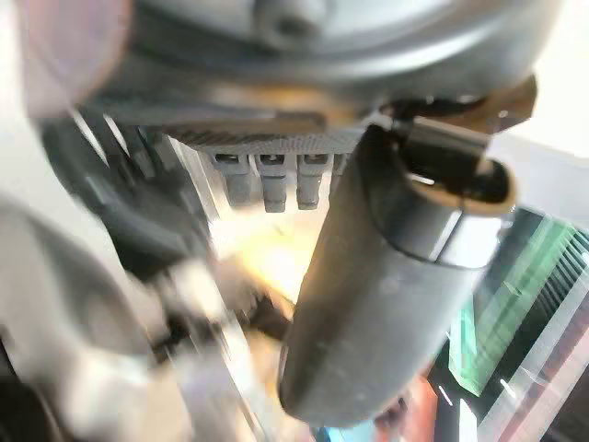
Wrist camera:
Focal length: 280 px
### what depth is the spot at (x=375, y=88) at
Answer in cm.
4.8 centimeters

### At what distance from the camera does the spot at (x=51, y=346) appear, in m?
0.239 meters

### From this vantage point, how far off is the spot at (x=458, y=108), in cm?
5.3 centimeters

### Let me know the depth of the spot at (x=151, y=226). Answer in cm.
22.7 centimeters

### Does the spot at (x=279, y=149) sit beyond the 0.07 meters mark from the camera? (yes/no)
yes

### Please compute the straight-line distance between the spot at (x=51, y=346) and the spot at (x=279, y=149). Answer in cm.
28.8 centimeters

